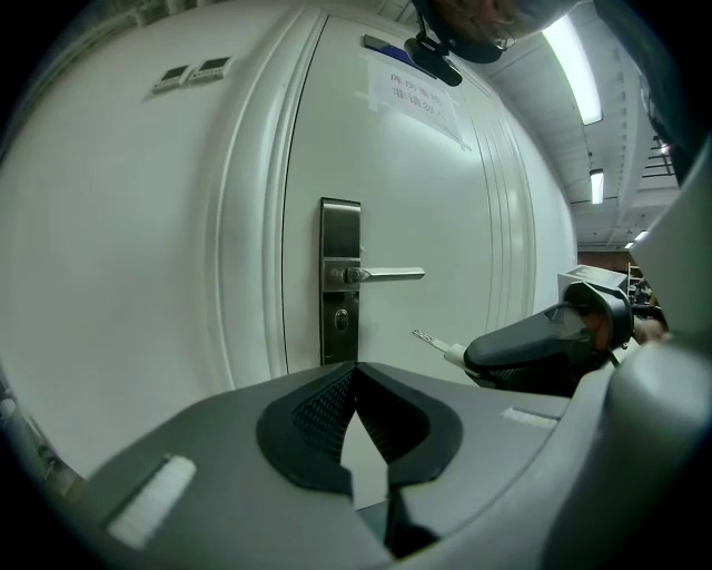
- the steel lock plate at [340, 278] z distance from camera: 29 centimeters.
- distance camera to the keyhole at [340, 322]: 30 centimeters.
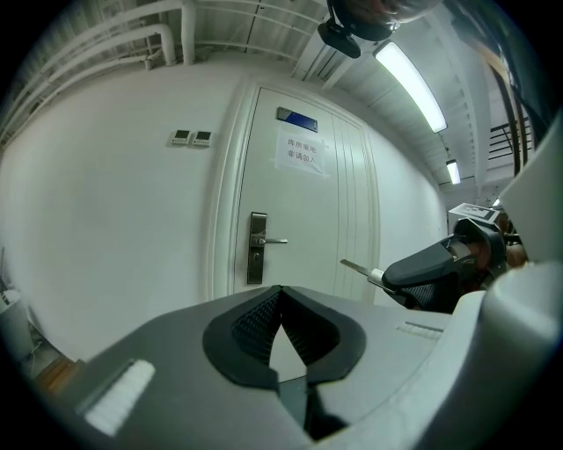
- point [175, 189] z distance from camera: 47 centimeters.
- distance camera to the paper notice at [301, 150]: 69 centimeters.
